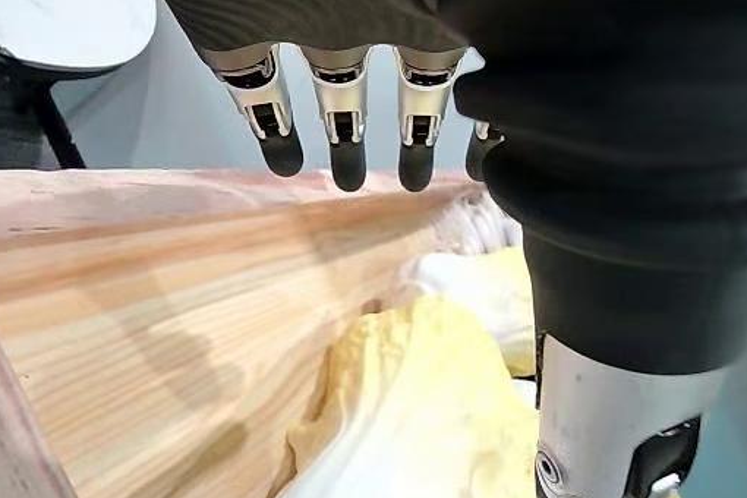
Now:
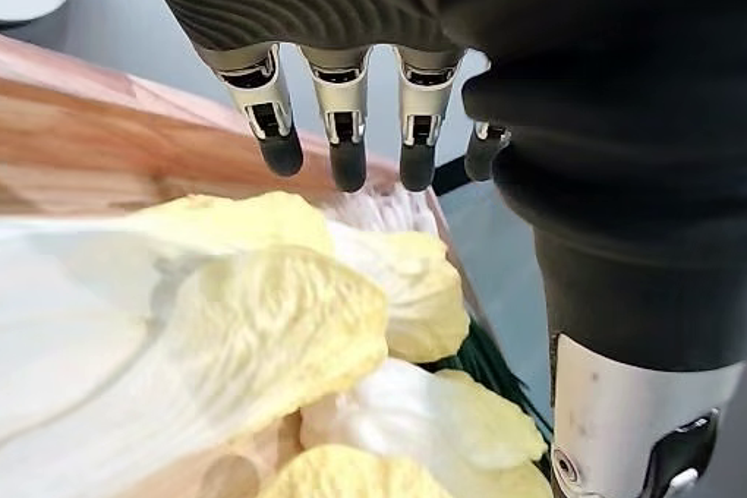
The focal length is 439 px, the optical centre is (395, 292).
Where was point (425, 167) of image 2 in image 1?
on the gripper
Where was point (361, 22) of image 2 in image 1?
on the gripper
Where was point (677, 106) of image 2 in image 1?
on the gripper
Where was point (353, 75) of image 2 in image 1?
on the gripper
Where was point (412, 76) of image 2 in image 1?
on the gripper
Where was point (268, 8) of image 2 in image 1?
on the gripper
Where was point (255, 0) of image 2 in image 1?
on the gripper
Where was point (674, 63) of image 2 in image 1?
on the gripper
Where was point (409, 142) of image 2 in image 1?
on the gripper
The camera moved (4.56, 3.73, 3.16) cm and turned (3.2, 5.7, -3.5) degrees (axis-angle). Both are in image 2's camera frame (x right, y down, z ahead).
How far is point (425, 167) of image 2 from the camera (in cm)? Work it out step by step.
Match in image 1: it moves with the camera, so can't triangulate
Estimated depth ≈ 17.8 cm
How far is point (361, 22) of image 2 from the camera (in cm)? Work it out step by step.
Match in image 1: it moves with the camera, so can't triangulate
Estimated depth ≈ 9.1 cm
